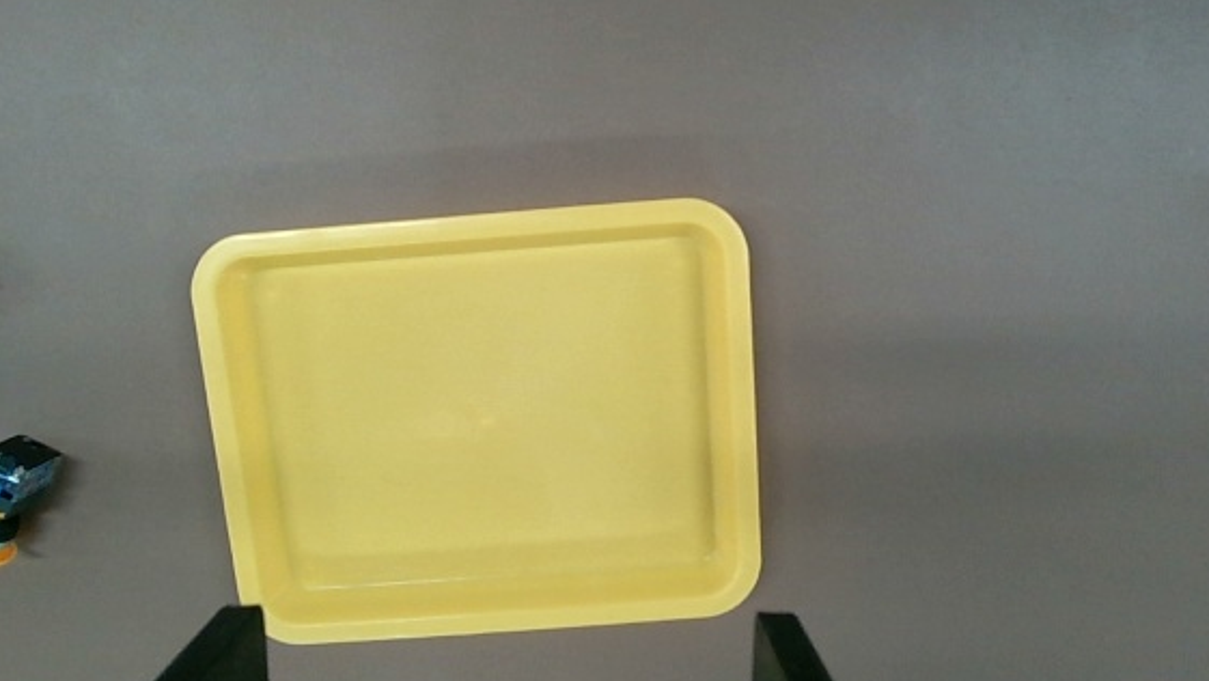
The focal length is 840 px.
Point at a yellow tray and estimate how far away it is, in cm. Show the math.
Pixel: (481, 421)
Endpoints: (216, 445), (755, 403)
Size in pixels = √((755 − 216)² + (445 − 403)²) = 541 px
True size ≈ 33.3 cm
Distance from the camera = focal length × true size / size in pixels = 840 × 33.3 / 541 = 51.7 cm
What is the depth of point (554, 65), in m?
0.501
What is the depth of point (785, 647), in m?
0.133
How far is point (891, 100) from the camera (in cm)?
50.3
